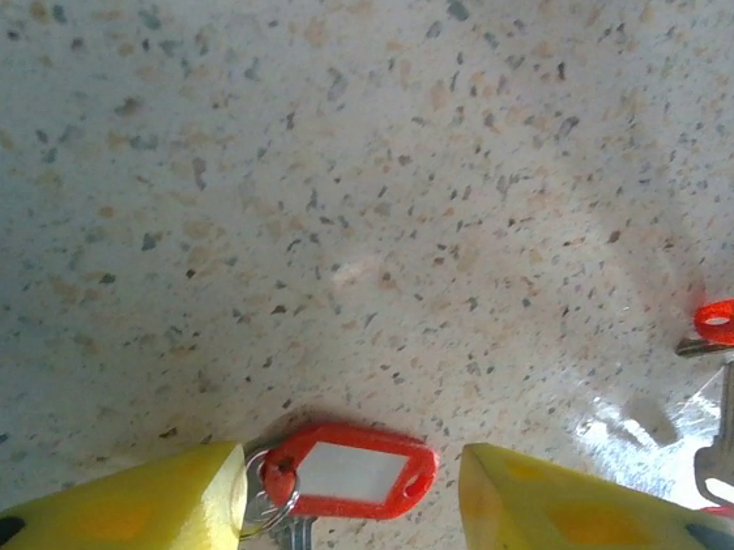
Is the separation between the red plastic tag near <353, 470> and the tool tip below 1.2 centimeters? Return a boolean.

false

